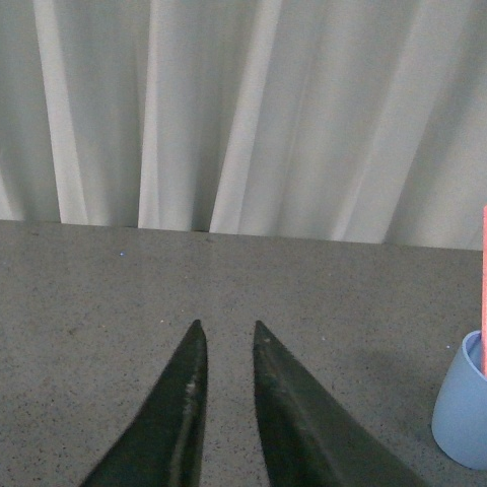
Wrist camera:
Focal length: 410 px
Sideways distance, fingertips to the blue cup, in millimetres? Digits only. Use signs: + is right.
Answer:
221
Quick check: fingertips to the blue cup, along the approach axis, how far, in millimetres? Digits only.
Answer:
132
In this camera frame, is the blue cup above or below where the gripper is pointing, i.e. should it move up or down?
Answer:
down
